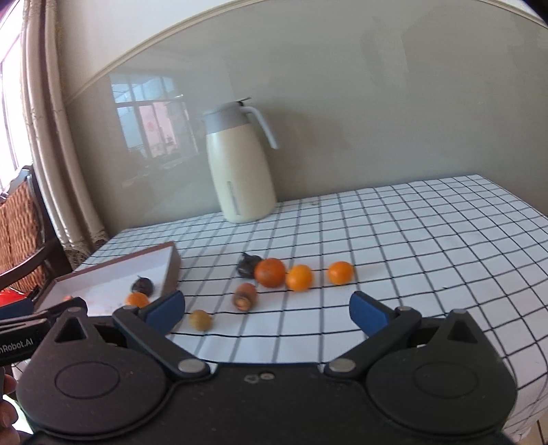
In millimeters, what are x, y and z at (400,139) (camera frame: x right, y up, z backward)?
(329, 232, -549)

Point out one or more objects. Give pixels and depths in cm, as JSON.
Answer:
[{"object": "small fruit", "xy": [200, 320], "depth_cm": 29.0}, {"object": "box", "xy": [170, 270], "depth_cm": 38.6}]

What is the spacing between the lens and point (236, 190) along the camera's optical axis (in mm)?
550

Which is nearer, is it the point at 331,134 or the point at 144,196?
the point at 331,134

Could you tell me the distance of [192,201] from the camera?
28.37 inches

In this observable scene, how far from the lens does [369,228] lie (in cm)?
43.3

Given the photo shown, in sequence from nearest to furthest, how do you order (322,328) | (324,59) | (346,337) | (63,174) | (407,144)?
(346,337) < (322,328) < (324,59) < (407,144) < (63,174)

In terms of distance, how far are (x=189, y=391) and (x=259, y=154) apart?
544mm

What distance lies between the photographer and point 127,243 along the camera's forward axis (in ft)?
2.17

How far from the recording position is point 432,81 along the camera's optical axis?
462 mm

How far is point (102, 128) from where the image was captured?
26.20 inches

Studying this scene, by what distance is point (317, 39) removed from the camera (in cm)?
47.8

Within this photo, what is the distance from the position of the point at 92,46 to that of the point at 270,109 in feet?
2.31

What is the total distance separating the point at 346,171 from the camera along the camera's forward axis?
611 mm

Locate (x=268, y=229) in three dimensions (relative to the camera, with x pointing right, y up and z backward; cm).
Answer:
(-0.1, 0.5, -53.0)

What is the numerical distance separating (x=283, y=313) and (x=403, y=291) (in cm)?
15.1

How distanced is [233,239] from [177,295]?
412 mm
